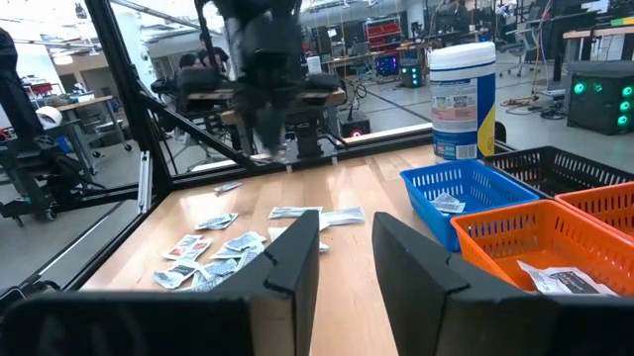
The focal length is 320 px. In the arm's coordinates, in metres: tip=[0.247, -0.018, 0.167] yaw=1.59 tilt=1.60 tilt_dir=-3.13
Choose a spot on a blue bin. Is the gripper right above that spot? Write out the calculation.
Blue bin: at (463, 178)
Where the gripper would land: below the picture
Offset right in the picture ≈ 0.192 m
Offset up in the picture ≈ 0.372 m
Picture right, in the arm's axes = (cos(yaw), sin(yaw)) = (cos(1.59), sin(1.59)) = (-0.019, 1.000)
Picture up, in the arm's axes = (-sin(yaw), cos(yaw)) = (-1.000, -0.019)
Move = offset right × picture right + offset up × picture up = 0.192 × (-0.019, 1.000) + 0.372 × (-1.000, -0.019) = (-0.376, 0.185) m
Goal = tip + move = (0.247, -0.018) + (-0.376, 0.185) = (-0.129, 0.167) m
Length of the move = √((-0.376)² + 0.185²) = 0.419 m
Lined up (within 0.02 m)? 0.419 ≥ 0.02, so no
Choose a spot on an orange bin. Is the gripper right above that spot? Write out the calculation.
Orange bin: at (533, 232)
Where the gripper would land: below the picture
Offset right in the picture ≈ 0.205 m
Offset up in the picture ≈ 0.219 m
Picture right, in the arm's axes = (cos(yaw), sin(yaw)) = (cos(1.59), sin(1.59)) = (-0.019, 1.000)
Picture up, in the arm's axes = (-sin(yaw), cos(yaw)) = (-1.000, -0.019)
Move = offset right × picture right + offset up × picture up = 0.205 × (-0.019, 1.000) + 0.219 × (-1.000, -0.019) = (-0.223, 0.201) m
Goal = tip + move = (0.247, -0.018) + (-0.223, 0.201) = (0.024, 0.183) m
Length of the move = √((-0.223)² + 0.201²) = 0.300 m
Lined up (within 0.02 m)? 0.300 ≥ 0.02, so no
